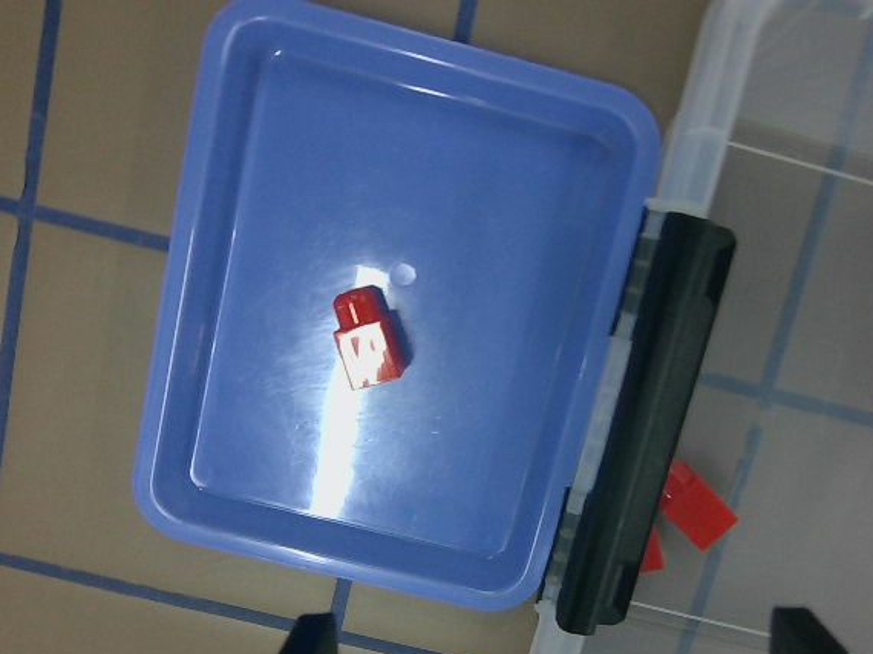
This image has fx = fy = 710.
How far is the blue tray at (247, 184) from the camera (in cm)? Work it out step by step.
Actual size: about 32.5 cm
Edges: (315, 571), (448, 42)
Size in the image = sqrt((448 - 315)^2 + (571 - 42)^2) = 545 px
Distance from the camera = focal length * actual size / size in the image = 710 * 32.5 / 545 = 42.3 cm
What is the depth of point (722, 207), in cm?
43.7
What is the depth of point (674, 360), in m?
0.28
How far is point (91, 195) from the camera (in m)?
0.43
